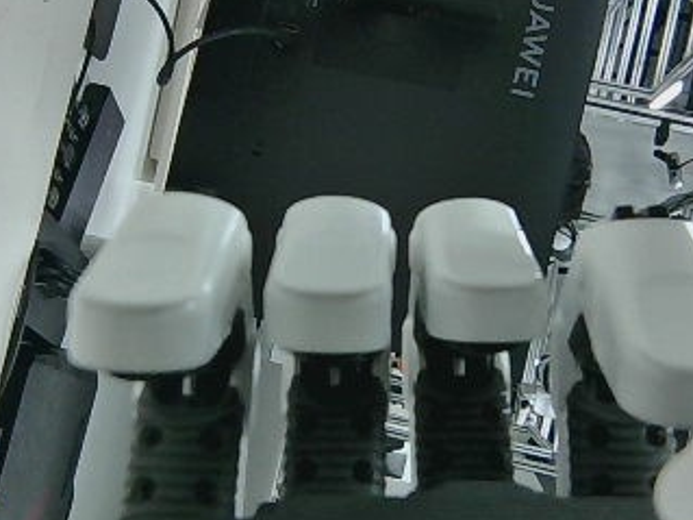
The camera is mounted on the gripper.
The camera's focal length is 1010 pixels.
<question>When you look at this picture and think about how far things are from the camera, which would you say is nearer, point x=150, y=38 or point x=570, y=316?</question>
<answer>Point x=570, y=316</answer>
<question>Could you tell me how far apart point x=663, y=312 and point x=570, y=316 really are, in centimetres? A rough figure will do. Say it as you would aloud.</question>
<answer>Two centimetres</answer>
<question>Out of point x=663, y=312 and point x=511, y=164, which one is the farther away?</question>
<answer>Point x=511, y=164</answer>
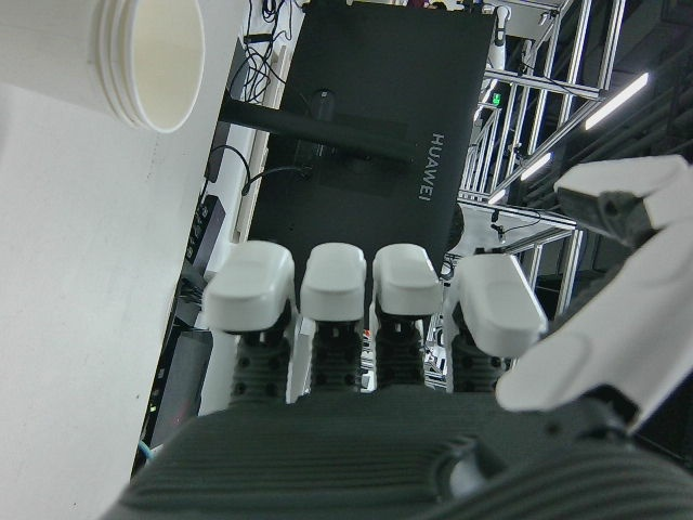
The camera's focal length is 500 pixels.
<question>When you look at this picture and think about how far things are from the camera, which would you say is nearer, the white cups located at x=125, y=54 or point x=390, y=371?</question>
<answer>Point x=390, y=371</answer>
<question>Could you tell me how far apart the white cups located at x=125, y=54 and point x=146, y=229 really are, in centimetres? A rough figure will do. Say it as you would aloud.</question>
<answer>Thirty-three centimetres</answer>
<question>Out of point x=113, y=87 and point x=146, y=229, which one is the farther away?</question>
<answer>Point x=146, y=229</answer>
